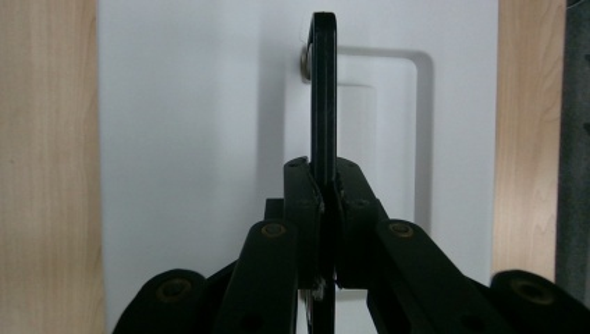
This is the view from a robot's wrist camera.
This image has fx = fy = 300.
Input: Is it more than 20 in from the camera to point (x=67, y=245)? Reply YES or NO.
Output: NO
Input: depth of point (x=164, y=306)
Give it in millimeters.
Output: Looks like 53 mm.
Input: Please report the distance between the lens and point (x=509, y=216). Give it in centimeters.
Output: It's about 33.1 cm away.
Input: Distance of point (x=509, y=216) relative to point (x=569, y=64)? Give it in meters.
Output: The distance is about 1.199 m.
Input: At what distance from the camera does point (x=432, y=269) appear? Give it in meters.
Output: It's roughly 0.059 m from the lens.
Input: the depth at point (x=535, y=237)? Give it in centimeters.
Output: Roughly 33.8 cm from the viewpoint.
